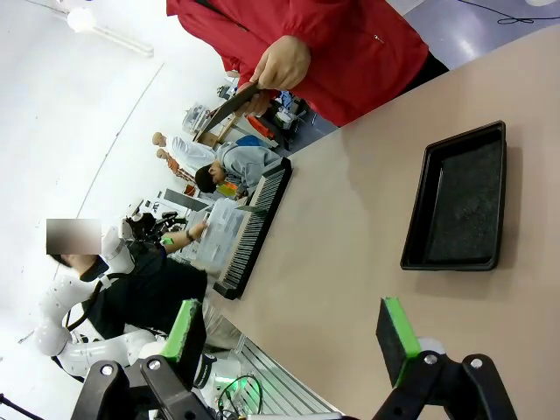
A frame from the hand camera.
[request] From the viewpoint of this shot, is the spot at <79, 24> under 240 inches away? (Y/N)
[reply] Y
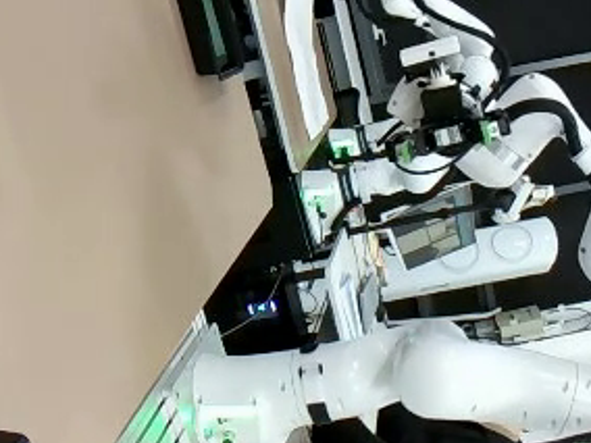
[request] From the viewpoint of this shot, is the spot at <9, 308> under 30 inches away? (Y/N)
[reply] Y
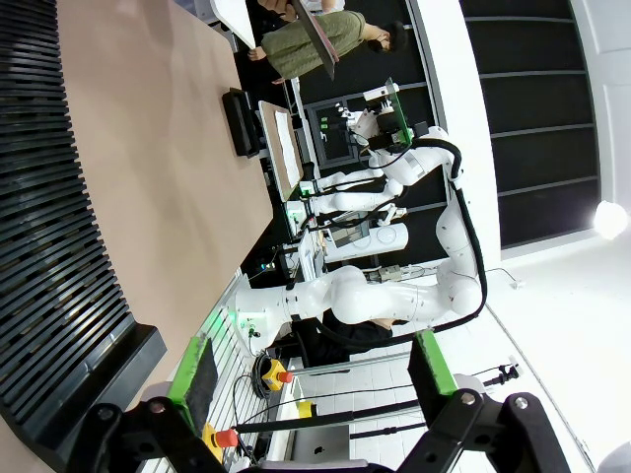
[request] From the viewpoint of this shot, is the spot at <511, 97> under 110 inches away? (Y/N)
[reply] N
